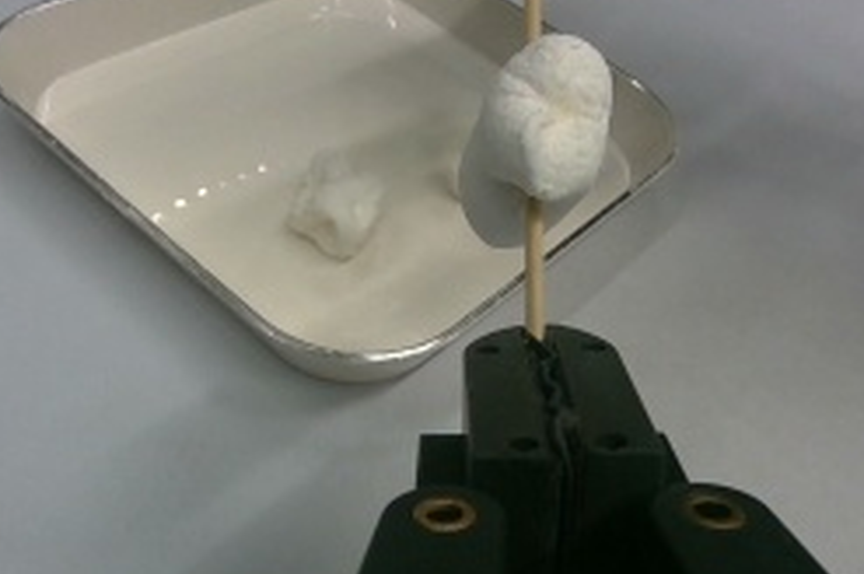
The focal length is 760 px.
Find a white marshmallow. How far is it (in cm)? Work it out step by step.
Location: (334, 204)
Edge pixels: (318, 241), (354, 169)
Apparent size = sqrt((354 - 318)^2 + (241 - 169)^2) = 80 px
Actual size: about 2.0 cm
Depth = focal length * actual size / apparent size = 760 * 2.0 / 80 = 19.0 cm
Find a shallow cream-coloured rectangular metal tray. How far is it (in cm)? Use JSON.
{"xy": [253, 57], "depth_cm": 23.8}
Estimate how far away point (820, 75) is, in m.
0.302
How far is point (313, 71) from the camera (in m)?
0.239
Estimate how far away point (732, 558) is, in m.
0.067
